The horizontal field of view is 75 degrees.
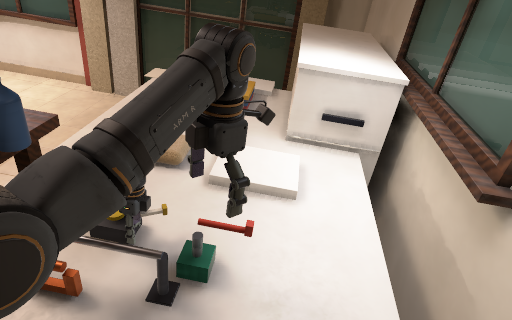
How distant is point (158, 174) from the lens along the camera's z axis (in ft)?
4.402

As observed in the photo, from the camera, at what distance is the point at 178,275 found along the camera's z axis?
93.3 centimetres

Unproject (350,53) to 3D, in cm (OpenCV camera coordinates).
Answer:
(50.8, -57.2, 180.5)

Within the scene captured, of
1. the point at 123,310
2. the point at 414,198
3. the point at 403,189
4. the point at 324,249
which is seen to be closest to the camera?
the point at 123,310

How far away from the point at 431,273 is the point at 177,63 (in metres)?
1.185

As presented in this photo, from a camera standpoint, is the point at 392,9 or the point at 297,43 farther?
the point at 297,43

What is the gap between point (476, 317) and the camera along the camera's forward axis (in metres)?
0.909

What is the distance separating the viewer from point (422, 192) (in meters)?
1.366

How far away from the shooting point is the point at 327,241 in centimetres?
113.6

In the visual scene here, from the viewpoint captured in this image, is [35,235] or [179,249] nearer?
[35,235]

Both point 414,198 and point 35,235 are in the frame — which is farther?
point 414,198

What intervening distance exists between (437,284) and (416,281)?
0.512ft

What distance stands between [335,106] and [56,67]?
11.851 feet

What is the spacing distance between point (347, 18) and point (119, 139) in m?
3.323

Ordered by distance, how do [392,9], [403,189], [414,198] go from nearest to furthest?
[414,198] → [403,189] → [392,9]

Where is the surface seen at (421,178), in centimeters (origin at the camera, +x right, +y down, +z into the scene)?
(68.9, 7.7, 139.9)

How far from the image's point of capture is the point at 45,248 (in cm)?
25.5

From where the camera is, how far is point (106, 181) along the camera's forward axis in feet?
0.975

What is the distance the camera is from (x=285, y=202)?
129.0cm

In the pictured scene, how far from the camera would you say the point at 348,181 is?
147.2 centimetres

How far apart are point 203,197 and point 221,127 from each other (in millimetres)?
844

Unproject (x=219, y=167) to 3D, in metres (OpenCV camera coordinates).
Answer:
(-0.148, 0.030, 1.358)

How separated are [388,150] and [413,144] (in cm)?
33.4
